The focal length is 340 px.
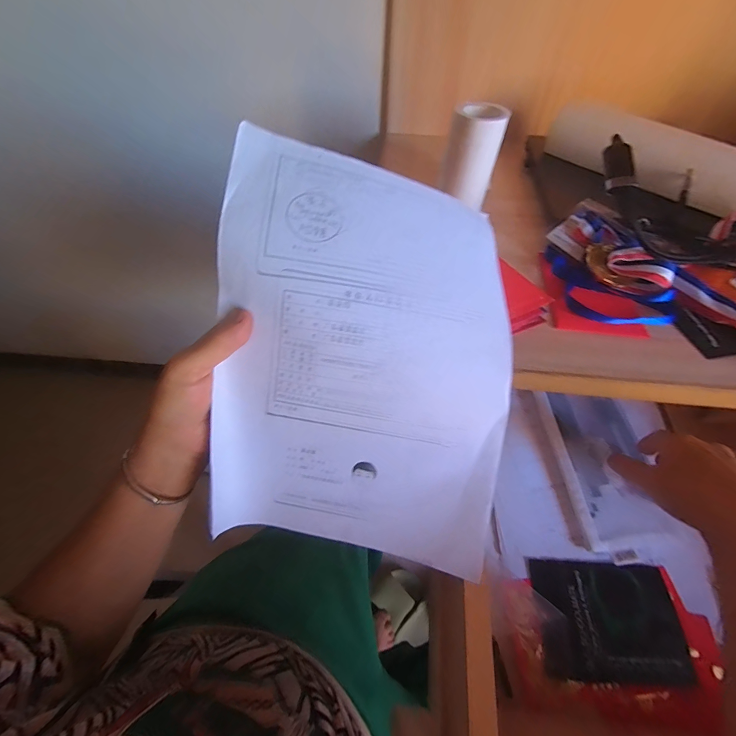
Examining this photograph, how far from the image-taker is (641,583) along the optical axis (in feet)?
1.073

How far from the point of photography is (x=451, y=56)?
490 millimetres

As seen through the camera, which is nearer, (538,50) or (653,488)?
(653,488)

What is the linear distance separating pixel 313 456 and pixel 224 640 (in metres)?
0.277

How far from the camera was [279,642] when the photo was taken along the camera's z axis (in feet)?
1.261

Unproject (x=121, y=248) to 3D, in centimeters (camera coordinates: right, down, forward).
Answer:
(-33.1, -16.1, 46.0)

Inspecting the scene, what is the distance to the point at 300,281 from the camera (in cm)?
23.5

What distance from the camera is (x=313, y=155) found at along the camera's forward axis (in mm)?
256

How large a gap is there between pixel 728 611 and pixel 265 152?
419 mm

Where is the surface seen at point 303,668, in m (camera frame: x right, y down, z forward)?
(-0.068, 0.313, 0.358)

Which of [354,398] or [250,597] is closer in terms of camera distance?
[354,398]

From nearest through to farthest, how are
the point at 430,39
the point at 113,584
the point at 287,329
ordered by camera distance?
the point at 287,329 → the point at 113,584 → the point at 430,39

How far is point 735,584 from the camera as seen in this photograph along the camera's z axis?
208 millimetres

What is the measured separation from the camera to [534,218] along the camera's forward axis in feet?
1.406

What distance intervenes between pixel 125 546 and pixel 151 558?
2.5 centimetres

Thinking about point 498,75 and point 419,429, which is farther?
point 498,75

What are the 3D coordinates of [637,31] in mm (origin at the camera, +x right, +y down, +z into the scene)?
(357, -446, 453)

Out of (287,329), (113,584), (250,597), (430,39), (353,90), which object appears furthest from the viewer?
(353,90)

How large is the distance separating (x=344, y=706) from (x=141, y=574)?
0.808ft

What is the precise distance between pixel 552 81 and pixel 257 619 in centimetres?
83.1

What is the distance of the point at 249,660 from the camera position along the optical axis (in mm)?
344

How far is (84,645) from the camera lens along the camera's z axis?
10.57 inches

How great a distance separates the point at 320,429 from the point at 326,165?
198mm
